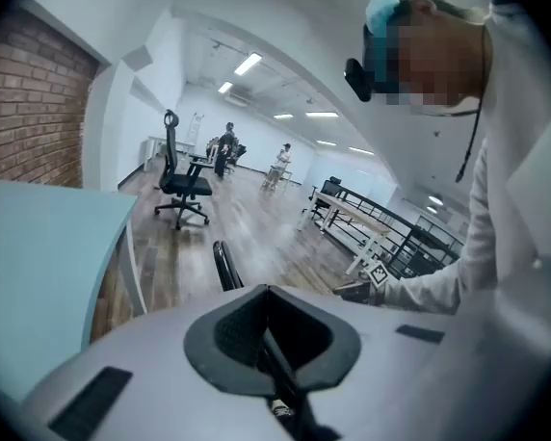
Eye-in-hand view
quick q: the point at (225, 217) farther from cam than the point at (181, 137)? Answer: no
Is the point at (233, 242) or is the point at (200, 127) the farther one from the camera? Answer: the point at (200, 127)
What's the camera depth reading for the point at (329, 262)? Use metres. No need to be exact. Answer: around 2.1 metres
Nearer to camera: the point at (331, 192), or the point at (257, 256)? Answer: the point at (257, 256)
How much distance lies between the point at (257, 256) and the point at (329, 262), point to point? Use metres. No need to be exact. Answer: around 1.2 metres
